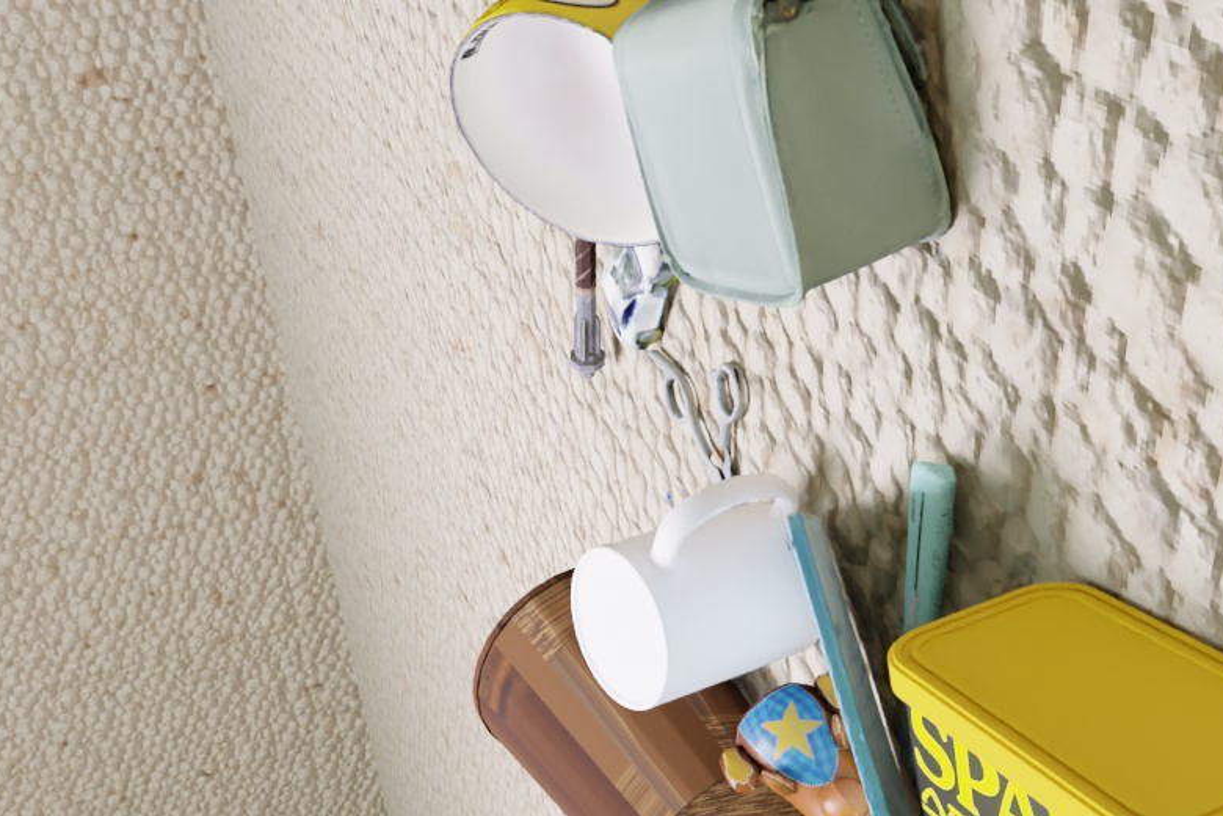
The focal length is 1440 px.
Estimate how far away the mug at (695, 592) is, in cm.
63.5
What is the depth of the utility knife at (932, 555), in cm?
56.0
